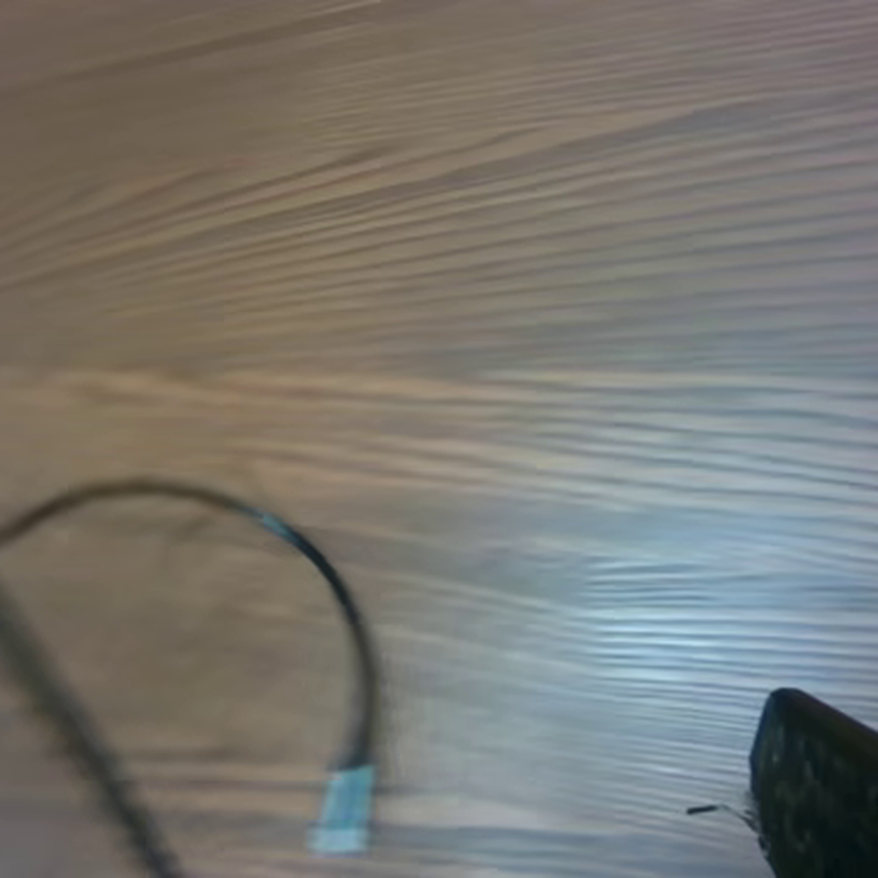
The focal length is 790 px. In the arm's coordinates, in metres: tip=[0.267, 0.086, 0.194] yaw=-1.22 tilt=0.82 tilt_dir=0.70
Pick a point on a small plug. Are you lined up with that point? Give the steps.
Small plug: pixel (340, 832)
Going straight down, the gripper lands at: (576, 713)
Offset right in the picture ≈ -0.090 m
Offset up in the picture ≈ -0.044 m
Picture right, in the arm's axes = (cos(yaw), sin(yaw)) = (cos(-1.22), sin(-1.22)) = (0.344, -0.939)
Picture up, in the arm's axes = (-sin(yaw), cos(yaw)) = (0.939, 0.344)
Move = offset right × picture right + offset up × picture up = -0.090 × (0.344, -0.939) + (-0.044) × (0.939, 0.344) = (-0.072, 0.069) m
Target = tip + move = (0.267, 0.086) + (-0.072, 0.069) = (0.195, 0.155) m
Distance to move = √((-0.072)² + 0.069²) = 0.100 m
Lined up (within 0.02 m)? 0.100 ≥ 0.02, so no
